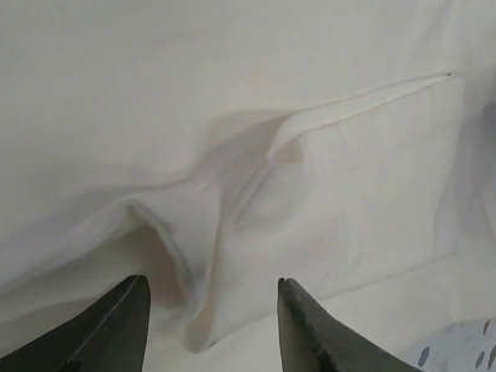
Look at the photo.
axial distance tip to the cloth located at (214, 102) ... 8cm
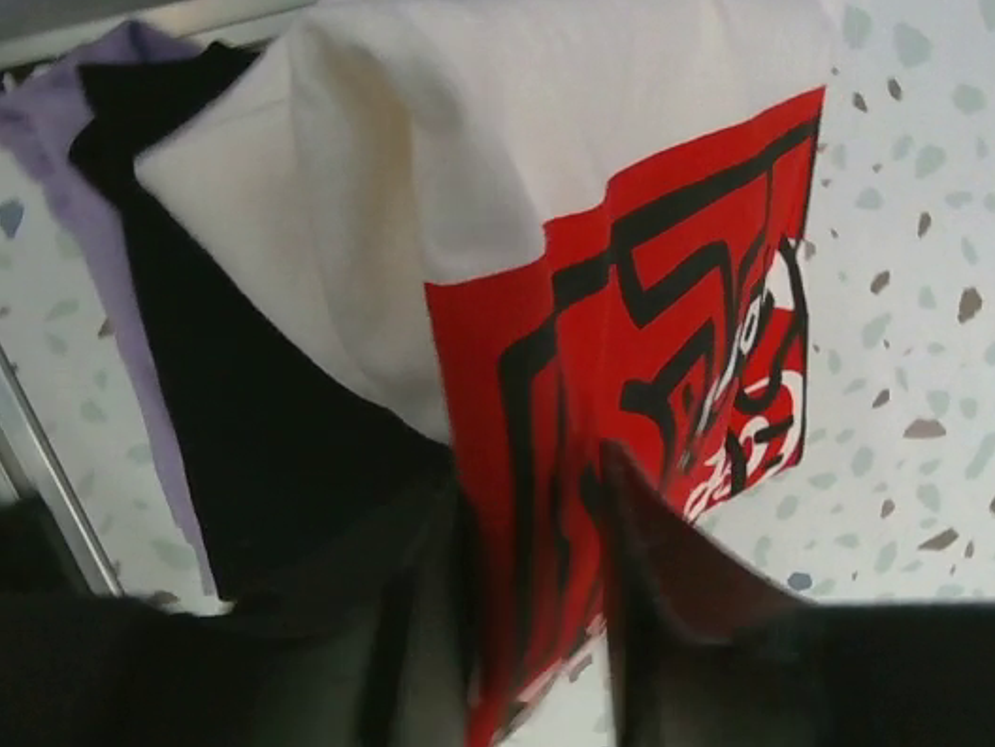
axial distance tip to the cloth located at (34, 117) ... 17cm
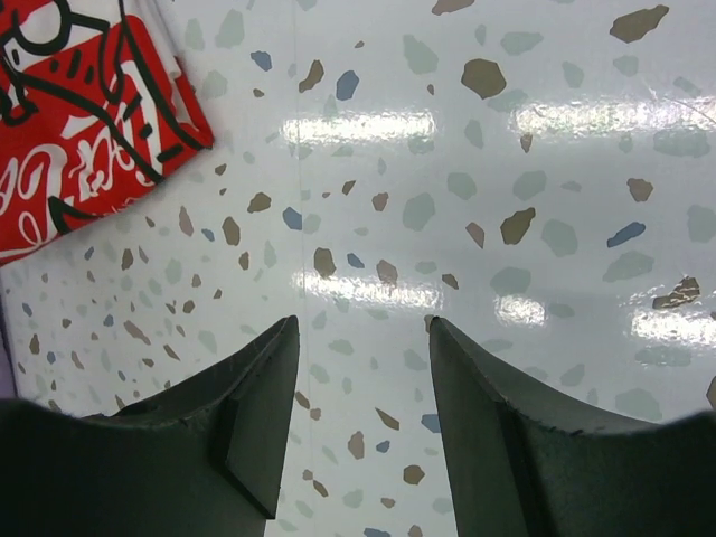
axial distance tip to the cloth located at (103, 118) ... 17cm
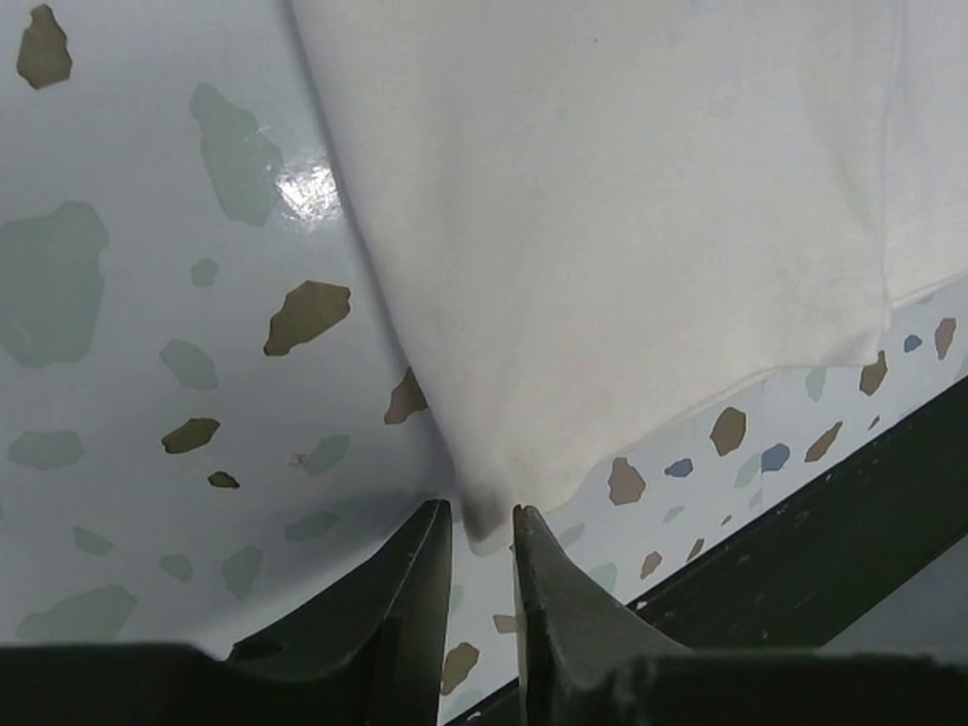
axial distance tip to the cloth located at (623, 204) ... 5cm
